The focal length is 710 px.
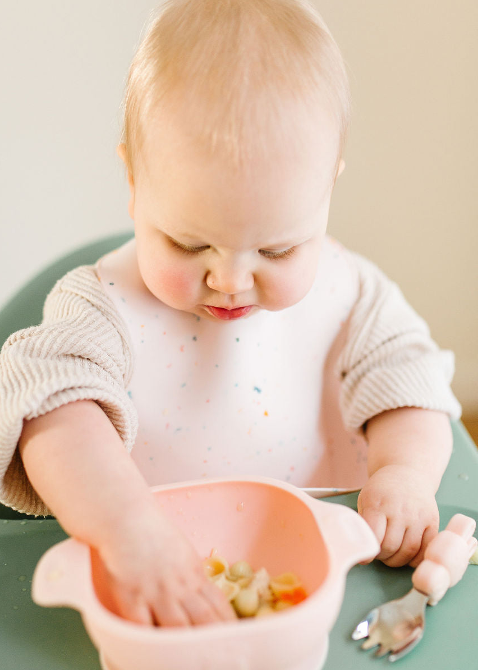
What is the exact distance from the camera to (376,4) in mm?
1134

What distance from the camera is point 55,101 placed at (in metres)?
1.15

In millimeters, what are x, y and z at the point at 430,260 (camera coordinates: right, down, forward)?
(361, -141, 1358)

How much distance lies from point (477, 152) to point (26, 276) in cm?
81

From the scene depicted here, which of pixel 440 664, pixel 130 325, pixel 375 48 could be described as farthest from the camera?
pixel 375 48

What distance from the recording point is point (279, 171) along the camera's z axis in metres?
0.50

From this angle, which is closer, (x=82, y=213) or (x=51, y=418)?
(x=51, y=418)

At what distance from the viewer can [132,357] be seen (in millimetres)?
676

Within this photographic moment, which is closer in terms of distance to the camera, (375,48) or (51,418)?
(51,418)

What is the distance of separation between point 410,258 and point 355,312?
64 cm

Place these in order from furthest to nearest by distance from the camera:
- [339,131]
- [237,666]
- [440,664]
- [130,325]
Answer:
[130,325] > [339,131] > [440,664] > [237,666]

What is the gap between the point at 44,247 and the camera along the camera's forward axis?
124 centimetres

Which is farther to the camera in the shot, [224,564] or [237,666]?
[224,564]

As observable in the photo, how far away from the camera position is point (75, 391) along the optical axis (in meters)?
0.53

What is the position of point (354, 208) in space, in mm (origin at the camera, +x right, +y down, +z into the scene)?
(206, -225, 1285)

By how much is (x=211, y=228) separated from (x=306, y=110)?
0.35 ft

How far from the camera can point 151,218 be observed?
55 centimetres

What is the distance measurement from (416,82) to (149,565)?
3.32 feet

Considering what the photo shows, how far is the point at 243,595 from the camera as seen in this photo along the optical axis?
1.47ft

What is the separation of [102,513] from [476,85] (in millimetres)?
1045

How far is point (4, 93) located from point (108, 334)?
0.66 meters

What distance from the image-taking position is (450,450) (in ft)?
2.16

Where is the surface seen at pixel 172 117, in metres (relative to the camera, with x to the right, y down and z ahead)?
(-0.05, -0.15, 0.51)
